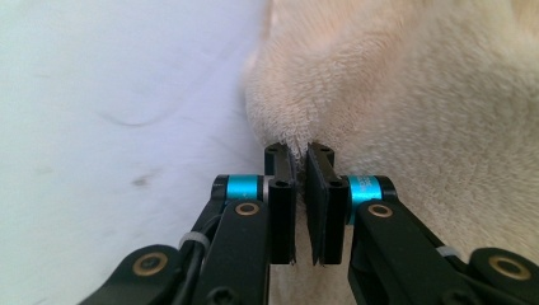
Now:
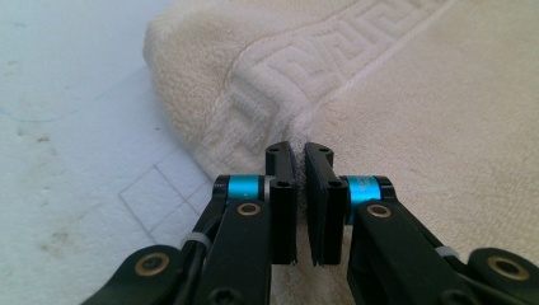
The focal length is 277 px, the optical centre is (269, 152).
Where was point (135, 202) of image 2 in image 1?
out of view
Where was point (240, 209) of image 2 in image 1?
on the gripper
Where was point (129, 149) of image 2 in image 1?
out of view
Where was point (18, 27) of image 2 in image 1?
out of view
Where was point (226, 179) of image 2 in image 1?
on the gripper
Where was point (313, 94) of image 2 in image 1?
hidden
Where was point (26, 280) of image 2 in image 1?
out of view
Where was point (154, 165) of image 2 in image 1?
out of view
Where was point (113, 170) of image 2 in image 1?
out of view
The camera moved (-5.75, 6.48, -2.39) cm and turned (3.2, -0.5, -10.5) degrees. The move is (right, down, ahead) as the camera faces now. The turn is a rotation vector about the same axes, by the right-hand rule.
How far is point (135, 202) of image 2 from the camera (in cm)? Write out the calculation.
Same point in image 1: out of view, so can't triangulate
Depth ≈ 12.1 cm
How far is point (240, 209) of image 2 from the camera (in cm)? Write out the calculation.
Same point in image 1: it moves with the camera, so can't triangulate
Depth ≈ 7.1 cm
